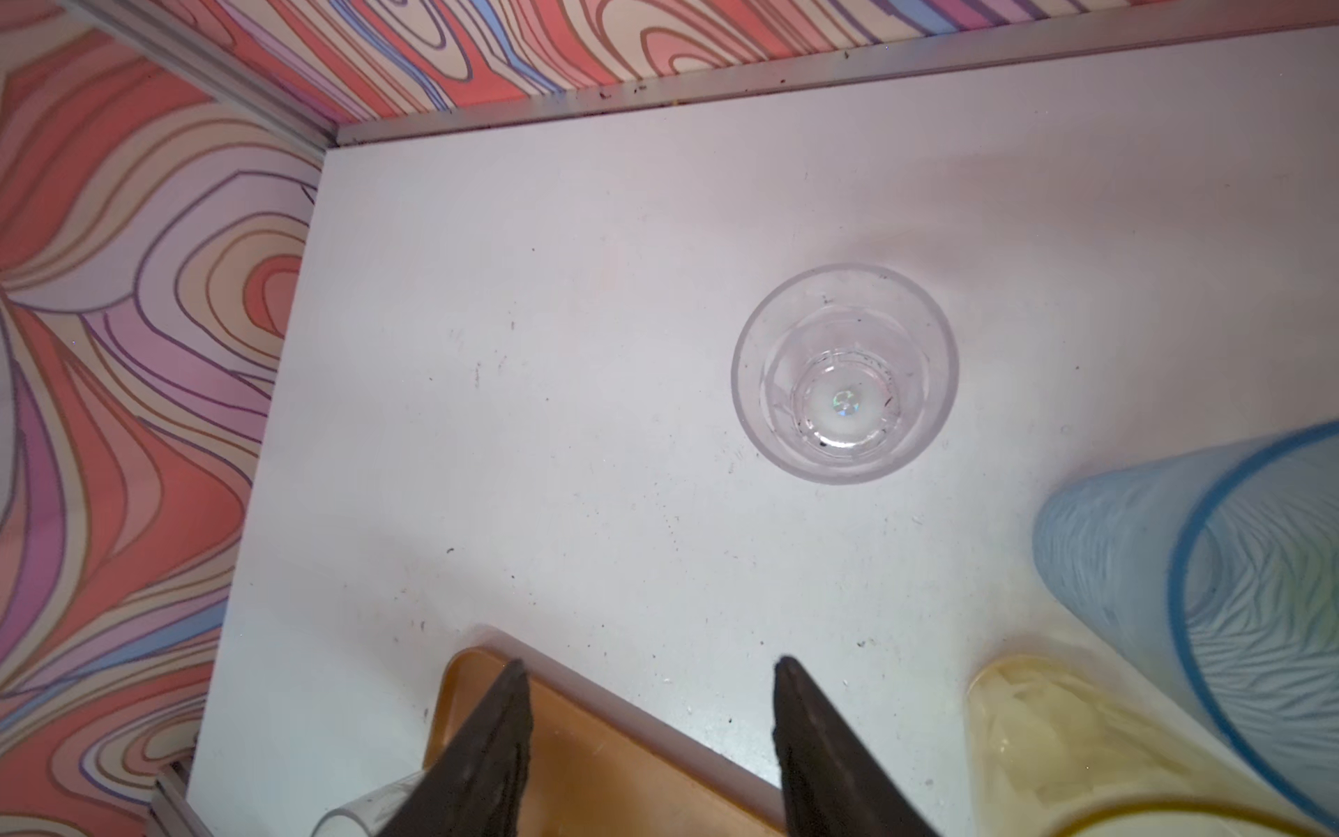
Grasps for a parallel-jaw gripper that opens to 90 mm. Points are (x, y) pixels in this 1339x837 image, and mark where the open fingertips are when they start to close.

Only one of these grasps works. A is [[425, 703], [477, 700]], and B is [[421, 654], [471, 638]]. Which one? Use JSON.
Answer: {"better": "A", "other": "slips"}

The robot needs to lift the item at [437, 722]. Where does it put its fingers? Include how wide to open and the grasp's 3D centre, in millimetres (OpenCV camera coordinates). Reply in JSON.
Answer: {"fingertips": [[439, 656], [472, 707]], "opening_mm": 47, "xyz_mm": [-145, 192, 364]}

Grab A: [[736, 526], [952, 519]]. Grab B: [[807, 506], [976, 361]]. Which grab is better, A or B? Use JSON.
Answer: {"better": "B", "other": "slips"}

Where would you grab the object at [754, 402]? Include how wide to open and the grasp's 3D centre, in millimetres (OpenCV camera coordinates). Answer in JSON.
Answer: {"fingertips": [[747, 445], [964, 425]], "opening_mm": 90, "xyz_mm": [92, 8, 211]}

